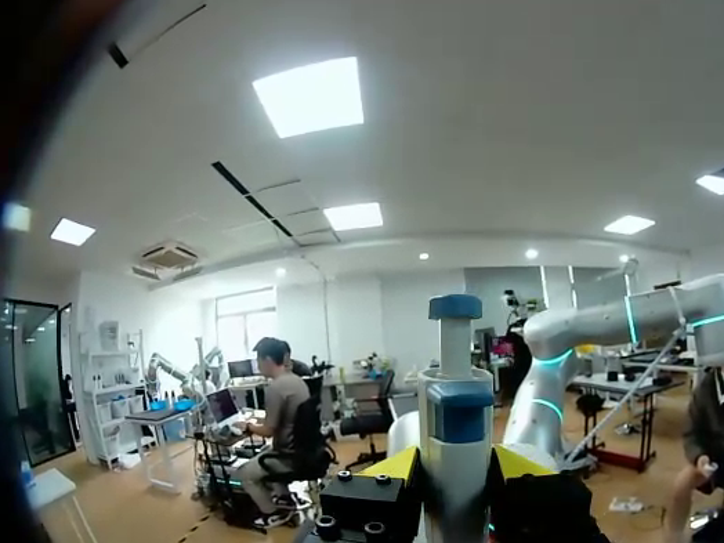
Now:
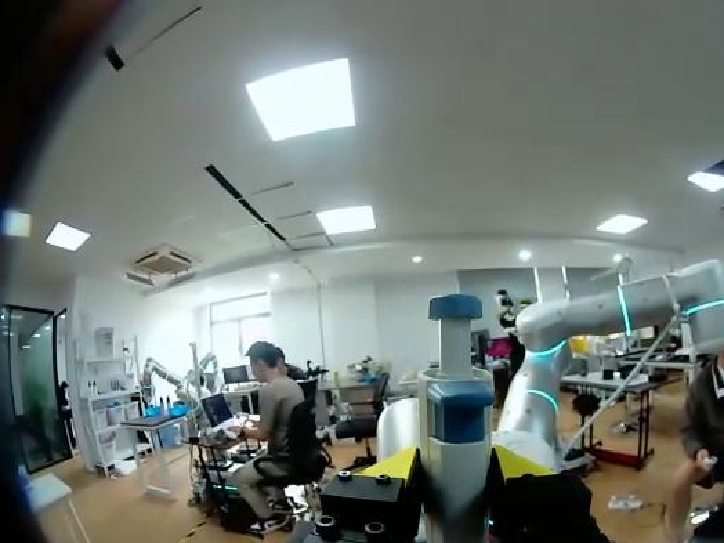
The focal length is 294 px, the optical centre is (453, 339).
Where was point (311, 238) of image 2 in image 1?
[318, 234]
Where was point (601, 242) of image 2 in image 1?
[608, 243]
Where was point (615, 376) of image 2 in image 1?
[619, 378]
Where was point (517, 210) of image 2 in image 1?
[524, 209]
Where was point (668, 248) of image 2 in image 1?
[674, 249]
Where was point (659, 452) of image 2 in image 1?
[661, 455]
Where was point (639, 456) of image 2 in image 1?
[641, 459]
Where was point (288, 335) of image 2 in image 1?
[293, 330]
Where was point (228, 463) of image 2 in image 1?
[233, 458]
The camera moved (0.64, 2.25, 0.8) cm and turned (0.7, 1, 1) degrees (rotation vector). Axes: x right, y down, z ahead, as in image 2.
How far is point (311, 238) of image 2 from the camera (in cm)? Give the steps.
Same point in image 1: (318, 234)
Lens distortion: too large to triangulate
Estimated depth ≈ 316.1 cm
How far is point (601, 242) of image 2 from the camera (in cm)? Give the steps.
Same point in image 1: (608, 243)
Lens distortion: too large to triangulate
Estimated depth ≈ 435.9 cm
